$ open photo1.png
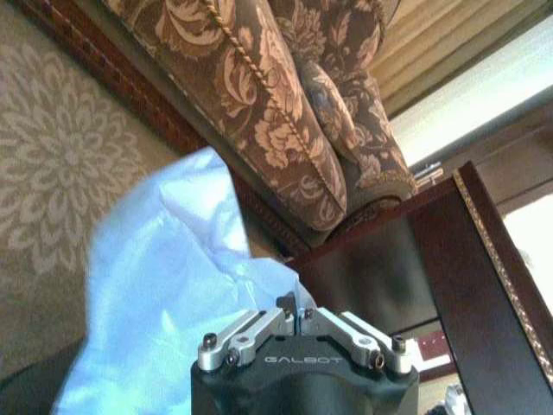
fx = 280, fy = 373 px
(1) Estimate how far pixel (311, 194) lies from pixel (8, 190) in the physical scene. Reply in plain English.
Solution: Estimated: 856 millimeters.
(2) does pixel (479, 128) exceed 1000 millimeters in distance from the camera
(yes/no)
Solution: Yes.
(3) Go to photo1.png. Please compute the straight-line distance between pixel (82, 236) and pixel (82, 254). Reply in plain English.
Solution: My estimate is 34 millimeters.
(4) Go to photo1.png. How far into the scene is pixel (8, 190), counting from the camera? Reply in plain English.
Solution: 557 millimeters from the camera.
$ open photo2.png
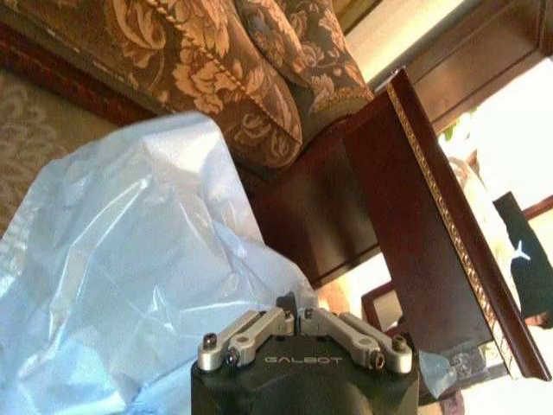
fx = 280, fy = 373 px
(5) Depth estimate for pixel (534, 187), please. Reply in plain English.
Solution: About 2310 millimeters from the camera.
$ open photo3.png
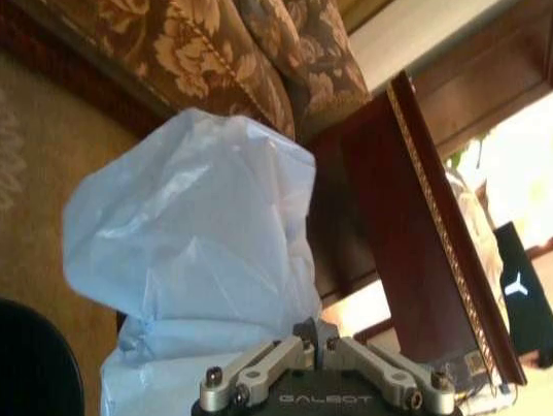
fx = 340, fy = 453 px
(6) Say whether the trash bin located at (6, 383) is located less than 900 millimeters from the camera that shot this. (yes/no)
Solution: Yes.
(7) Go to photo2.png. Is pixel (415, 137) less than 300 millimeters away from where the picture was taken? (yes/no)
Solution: No.
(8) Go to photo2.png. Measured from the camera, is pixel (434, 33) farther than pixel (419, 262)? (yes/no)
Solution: Yes.
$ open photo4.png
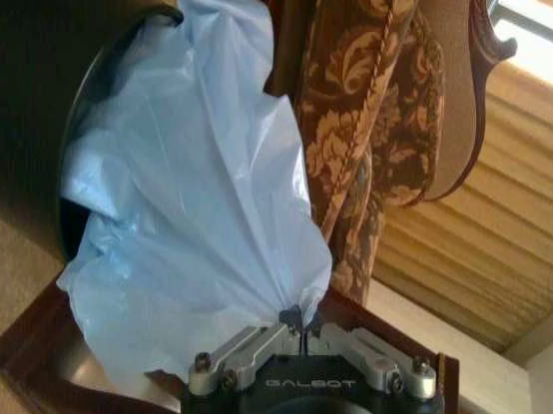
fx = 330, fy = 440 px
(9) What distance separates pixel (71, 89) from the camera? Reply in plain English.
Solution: It's 247 millimeters away.
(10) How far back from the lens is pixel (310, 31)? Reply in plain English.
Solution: It's about 759 millimeters away.
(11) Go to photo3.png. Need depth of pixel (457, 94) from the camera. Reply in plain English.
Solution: 2505 millimeters from the camera.
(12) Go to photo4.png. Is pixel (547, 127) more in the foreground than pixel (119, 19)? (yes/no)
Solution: No.
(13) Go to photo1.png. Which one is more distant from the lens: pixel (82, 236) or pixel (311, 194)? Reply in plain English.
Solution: The more distant is pixel (311, 194).
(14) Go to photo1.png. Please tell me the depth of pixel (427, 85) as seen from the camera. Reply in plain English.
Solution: 2852 millimeters or so.
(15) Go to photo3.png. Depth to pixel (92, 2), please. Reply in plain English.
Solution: 682 millimeters, roughly.
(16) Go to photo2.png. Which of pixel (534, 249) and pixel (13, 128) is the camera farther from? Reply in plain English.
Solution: Looks like pixel (534, 249).
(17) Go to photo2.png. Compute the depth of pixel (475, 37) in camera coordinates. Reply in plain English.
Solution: Close to 2189 millimeters.
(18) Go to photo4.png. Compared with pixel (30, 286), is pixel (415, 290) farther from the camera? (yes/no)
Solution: Yes.
